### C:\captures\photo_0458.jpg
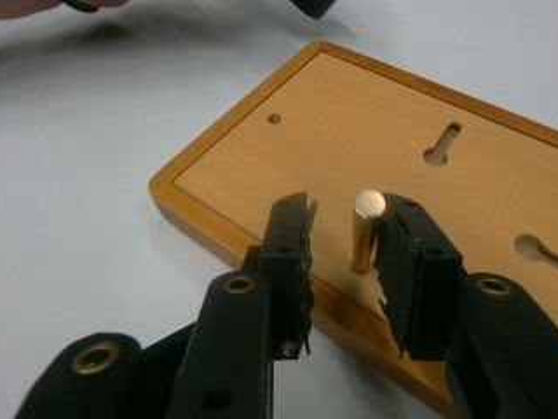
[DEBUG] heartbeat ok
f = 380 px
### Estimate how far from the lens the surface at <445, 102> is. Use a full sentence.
The estimated depth of the surface at <445, 102> from the camera is 6.4 inches.

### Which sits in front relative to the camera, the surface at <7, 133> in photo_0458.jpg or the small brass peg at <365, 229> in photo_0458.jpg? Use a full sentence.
Looking at the surface at <7, 133> in photo_0458.jpg and the small brass peg at <365, 229> in photo_0458.jpg, the camera sits closer to the small brass peg at <365, 229> in photo_0458.jpg.

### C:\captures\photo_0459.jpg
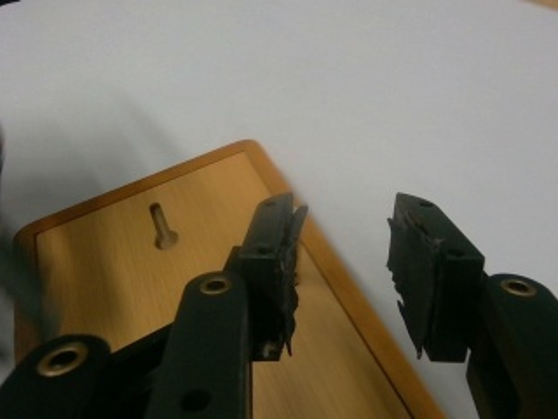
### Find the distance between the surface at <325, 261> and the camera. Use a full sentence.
The distance from the camera to the surface at <325, 261> is 6.7 inches.

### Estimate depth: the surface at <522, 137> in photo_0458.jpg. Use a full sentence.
The surface at <522, 137> in photo_0458.jpg appears at a camera distance of 5.8 inches.

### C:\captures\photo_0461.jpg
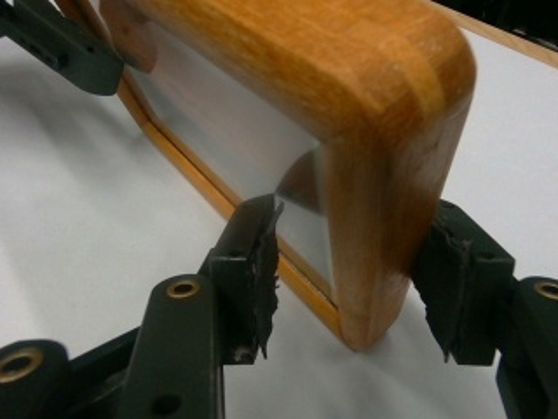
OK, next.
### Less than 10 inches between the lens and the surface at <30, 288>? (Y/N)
Y

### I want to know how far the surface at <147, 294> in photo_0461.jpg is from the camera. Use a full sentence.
In camera coordinates, the surface at <147, 294> in photo_0461.jpg has a depth of 6.0 inches.

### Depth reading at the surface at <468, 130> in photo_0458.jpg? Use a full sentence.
The surface at <468, 130> in photo_0458.jpg is at a depth of 6.0 inches.

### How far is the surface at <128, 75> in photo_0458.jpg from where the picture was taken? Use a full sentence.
The range from the camera to the surface at <128, 75> in photo_0458.jpg is 8.7 inches.

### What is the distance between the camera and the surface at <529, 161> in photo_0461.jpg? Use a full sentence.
The photo places the surface at <529, 161> in photo_0461.jpg at a depth of 8.6 inches.

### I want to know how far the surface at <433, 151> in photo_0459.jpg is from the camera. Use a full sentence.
The depth of the surface at <433, 151> in photo_0459.jpg is 8.1 inches.

